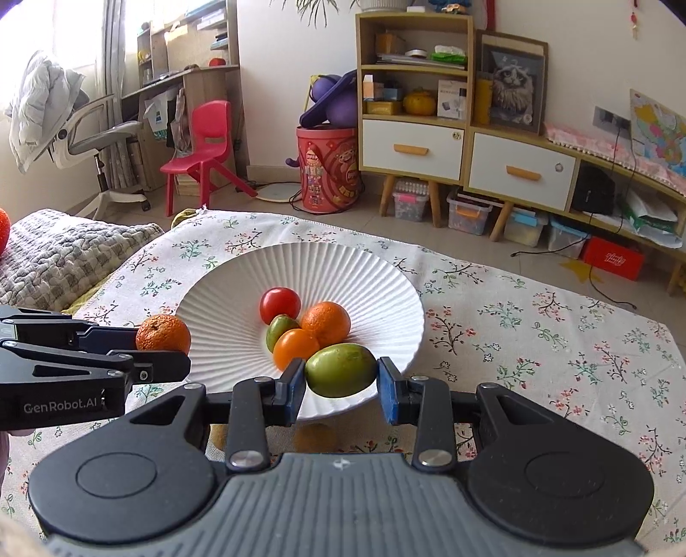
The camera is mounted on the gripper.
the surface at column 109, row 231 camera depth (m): 0.409
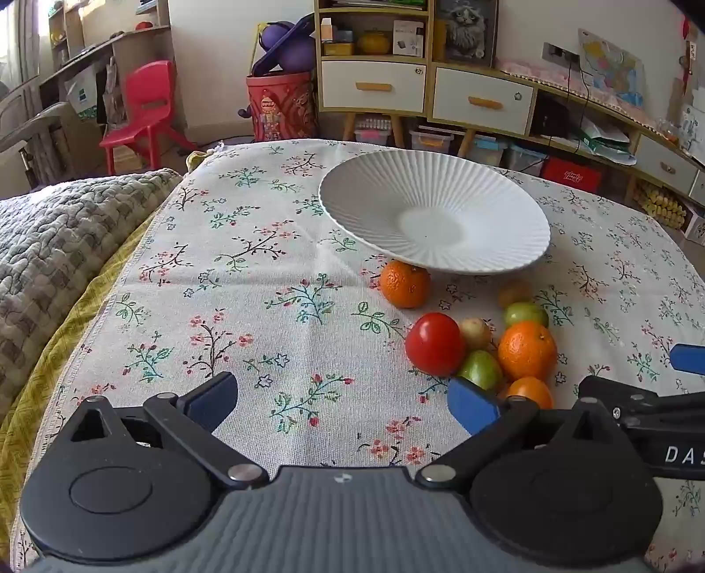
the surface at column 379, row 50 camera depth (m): 0.943
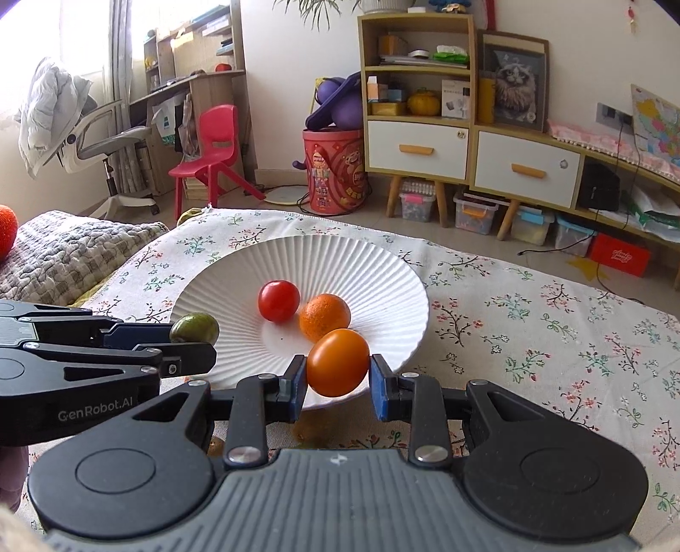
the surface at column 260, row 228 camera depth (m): 0.428
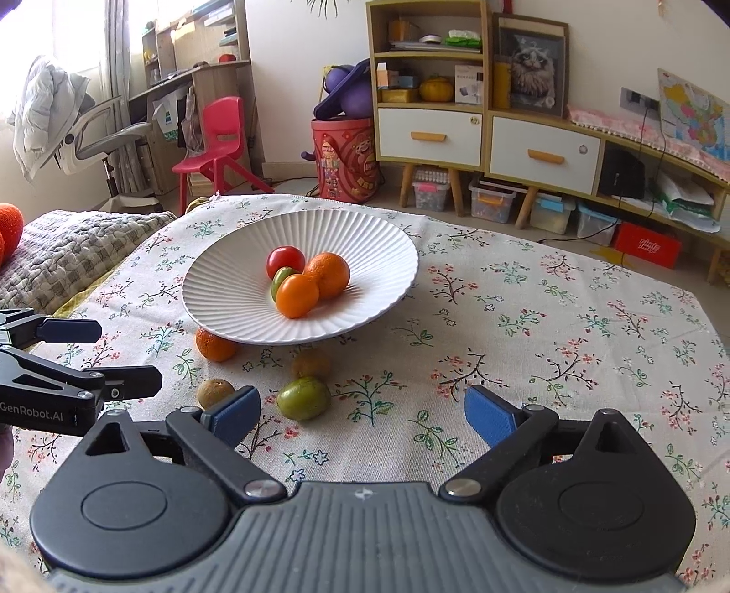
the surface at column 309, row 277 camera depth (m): 0.277
